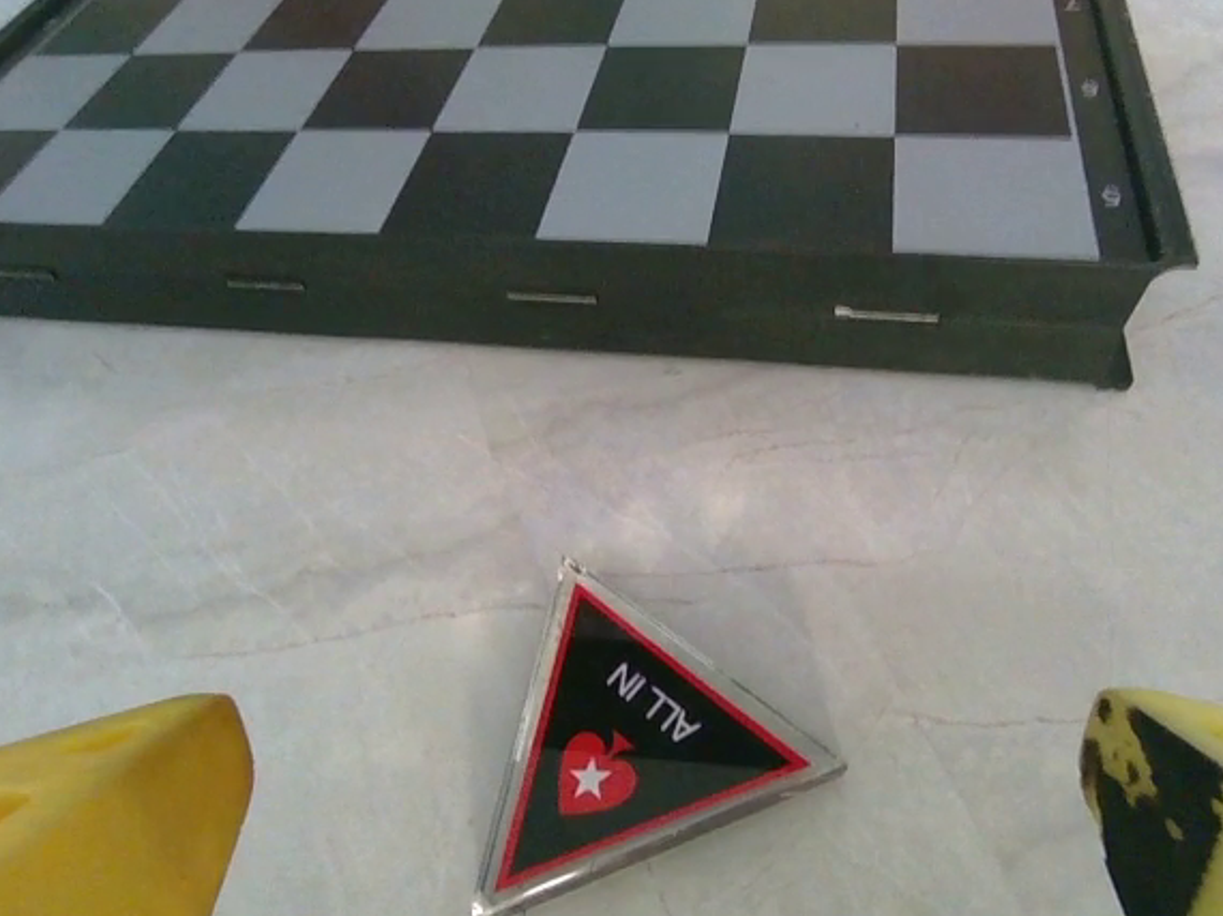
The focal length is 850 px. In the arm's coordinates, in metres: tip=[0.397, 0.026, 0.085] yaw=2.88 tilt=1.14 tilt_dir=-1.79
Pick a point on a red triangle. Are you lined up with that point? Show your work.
Red triangle: pixel (642, 741)
Going straight down, the gripper lands at: (702, 871)
Offset right in the image ≈ -0.010 m
Offset up in the image ≈ 0.021 m
Image right, in the arm's axes = (cos(yaw), sin(yaw)) = (cos(2.88), sin(2.88)) = (-0.966, 0.259)
Image up, in the arm's axes = (-sin(yaw), cos(yaw)) = (-0.259, -0.966)
Move = offset right × image right + offset up × image up = -0.010 × (-0.966, 0.259) + 0.021 × (-0.259, -0.966) = (0.004, -0.023) m
New position = tip + move = (0.397, 0.026) + (0.004, -0.023) = (0.401, 0.003) m
Distance to move = √(0.004² + (-0.023)²) = 0.023 m
Lined up (within 0.02 m)? 0.023 ≥ 0.02, so no
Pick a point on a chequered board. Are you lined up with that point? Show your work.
Chequered board: pixel (578, 116)
Going straight down, the gripper lands at: (702, 871)
Offset right in the image ≈ -0.023 m
Offset up in the image ≈ 0.170 m
Image right, in the arm's axes = (cos(yaw), sin(yaw)) = (cos(2.88), sin(2.88)) = (-0.966, 0.259)
Image up, in the arm's axes = (-sin(yaw), cos(yaw)) = (-0.259, -0.966)
Move = offset right × image right + offset up × image up = -0.023 × (-0.966, 0.259) + 0.170 × (-0.259, -0.966) = (-0.022, -0.170) m
New position = tip + move = (0.397, 0.026) + (-0.022, -0.170) = (0.375, -0.144) m
Distance to move = √((-0.022)² + (-0.170)²) = 0.171 m
Lined up (within 0.02 m)? 0.171 ≥ 0.02, so no
